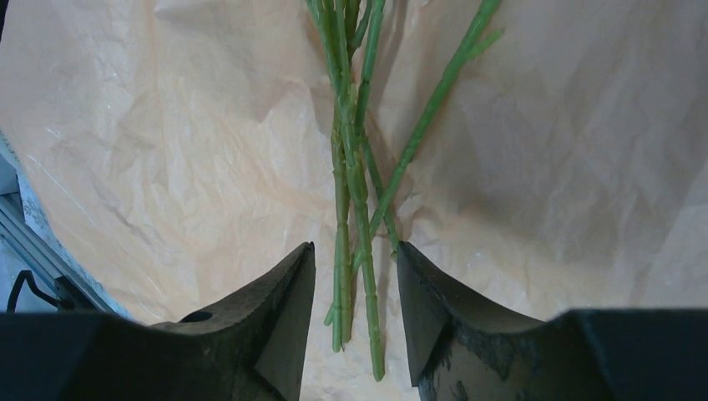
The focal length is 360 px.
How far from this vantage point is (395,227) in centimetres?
18.3

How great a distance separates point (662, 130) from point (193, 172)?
0.837ft

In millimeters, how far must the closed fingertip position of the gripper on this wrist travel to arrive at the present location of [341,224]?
45

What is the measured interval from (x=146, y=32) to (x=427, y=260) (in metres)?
0.24

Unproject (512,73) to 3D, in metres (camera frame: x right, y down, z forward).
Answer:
(0.059, -0.050, 0.137)

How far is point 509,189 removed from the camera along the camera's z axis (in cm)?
14.4

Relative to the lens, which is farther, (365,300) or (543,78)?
(365,300)

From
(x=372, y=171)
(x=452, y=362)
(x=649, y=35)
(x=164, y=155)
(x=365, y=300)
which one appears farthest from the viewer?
(x=164, y=155)

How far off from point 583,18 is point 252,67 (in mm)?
158

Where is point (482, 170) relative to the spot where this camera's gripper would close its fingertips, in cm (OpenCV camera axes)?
(5.3, -3.3, 0.0)

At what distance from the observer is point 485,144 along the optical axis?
0.482 feet

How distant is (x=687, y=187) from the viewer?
108mm

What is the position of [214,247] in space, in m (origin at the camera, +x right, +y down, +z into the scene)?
(-0.109, 0.033, 0.273)

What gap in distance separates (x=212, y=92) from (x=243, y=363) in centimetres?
20.5

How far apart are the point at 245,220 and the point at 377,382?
135 mm

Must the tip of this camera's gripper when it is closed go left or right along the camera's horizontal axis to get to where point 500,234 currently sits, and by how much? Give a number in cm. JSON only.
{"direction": "right", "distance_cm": 6.1}

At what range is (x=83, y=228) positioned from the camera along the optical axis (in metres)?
0.32

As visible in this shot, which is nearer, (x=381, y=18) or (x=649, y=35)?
(x=649, y=35)

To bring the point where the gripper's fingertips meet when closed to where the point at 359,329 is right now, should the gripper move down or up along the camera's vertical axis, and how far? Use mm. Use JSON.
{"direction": "down", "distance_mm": 57}

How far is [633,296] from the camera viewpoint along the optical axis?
0.417ft

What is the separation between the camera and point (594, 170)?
0.12 m

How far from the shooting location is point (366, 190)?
17.8 cm

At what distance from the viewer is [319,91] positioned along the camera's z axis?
186 mm

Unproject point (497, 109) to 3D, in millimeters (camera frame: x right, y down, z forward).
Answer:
(55, -38, 142)

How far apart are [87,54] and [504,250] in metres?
0.31

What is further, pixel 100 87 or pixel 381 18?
pixel 100 87

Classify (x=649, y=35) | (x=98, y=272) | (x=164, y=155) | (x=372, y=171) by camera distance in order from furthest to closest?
(x=98, y=272), (x=164, y=155), (x=372, y=171), (x=649, y=35)
